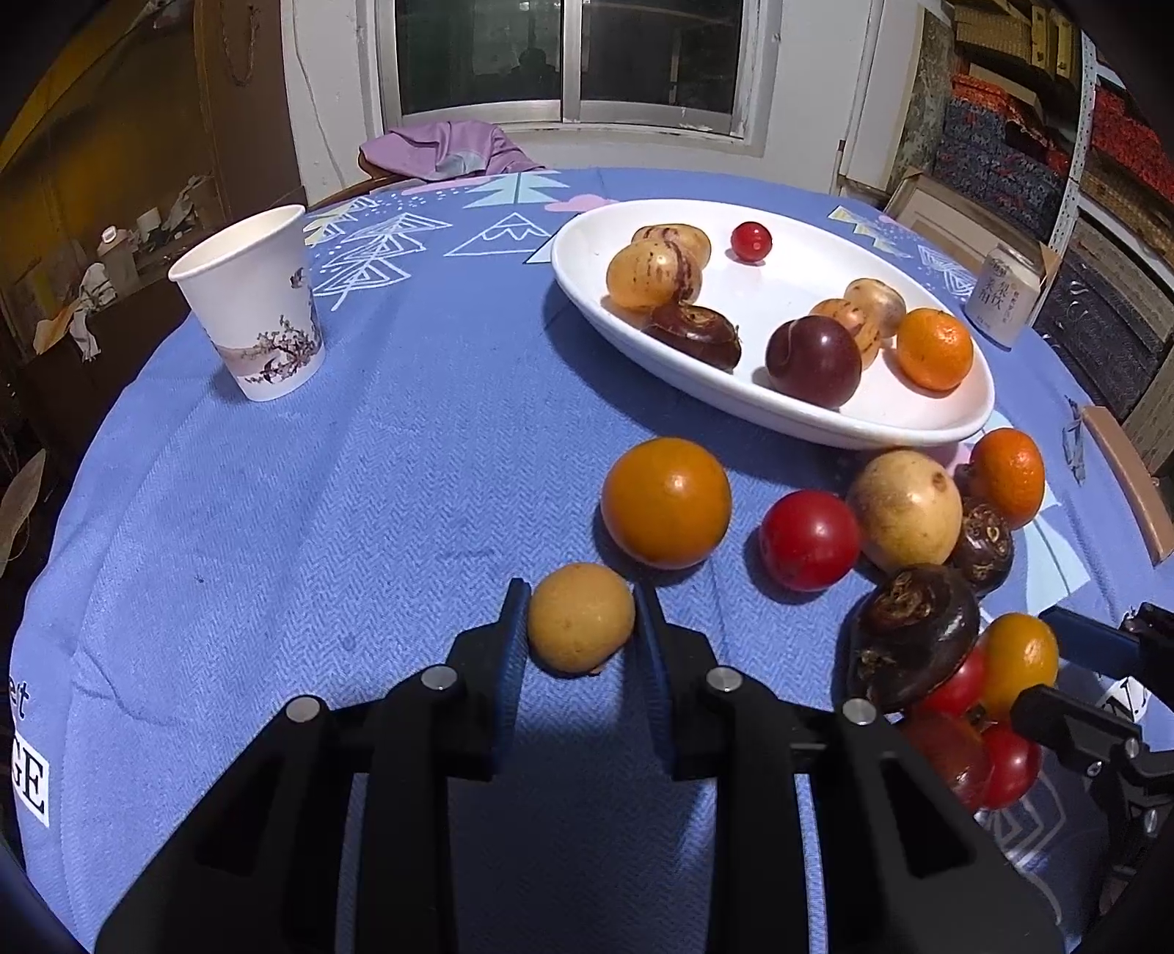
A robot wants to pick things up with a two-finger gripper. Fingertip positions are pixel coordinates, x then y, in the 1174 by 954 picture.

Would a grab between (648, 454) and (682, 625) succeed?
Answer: Yes

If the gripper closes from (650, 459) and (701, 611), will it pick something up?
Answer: Yes

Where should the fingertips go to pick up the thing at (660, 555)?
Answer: [[575, 509], [737, 520]]

